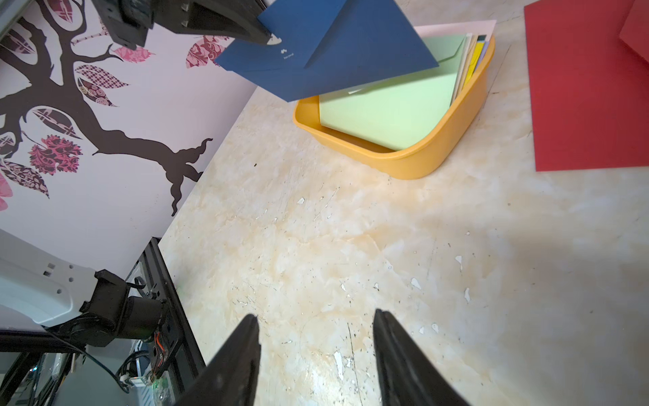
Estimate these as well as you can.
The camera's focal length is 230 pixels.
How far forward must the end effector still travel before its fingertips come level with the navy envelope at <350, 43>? Approx. 6.3 in.
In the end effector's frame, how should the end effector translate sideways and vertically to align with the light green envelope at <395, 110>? Move the gripper 3.5 in to the right and 2.0 in up.
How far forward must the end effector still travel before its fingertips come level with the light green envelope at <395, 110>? Approx. 8.4 in.
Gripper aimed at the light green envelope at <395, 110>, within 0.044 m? no
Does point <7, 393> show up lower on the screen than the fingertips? Yes.
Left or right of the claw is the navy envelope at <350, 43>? The answer is right.
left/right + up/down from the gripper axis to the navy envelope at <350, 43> In the tool frame, pointing the fingers straight at the navy envelope at <350, 43> calls for a shift of 1.0 in to the right and 4.3 in up.
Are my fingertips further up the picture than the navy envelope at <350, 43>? No.
